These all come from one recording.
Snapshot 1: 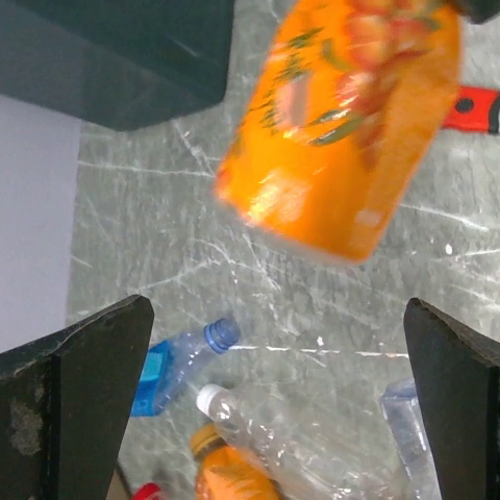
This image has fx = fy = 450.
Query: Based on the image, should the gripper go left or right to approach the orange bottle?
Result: right
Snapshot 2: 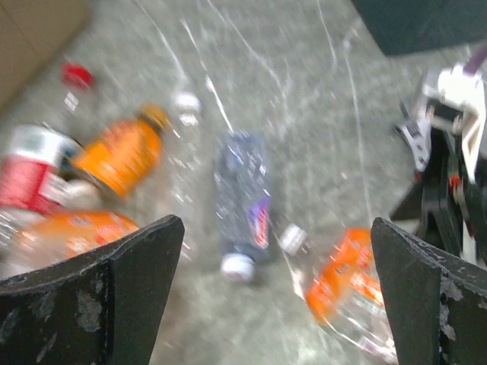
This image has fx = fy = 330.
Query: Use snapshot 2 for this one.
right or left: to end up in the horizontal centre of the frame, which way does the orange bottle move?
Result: right
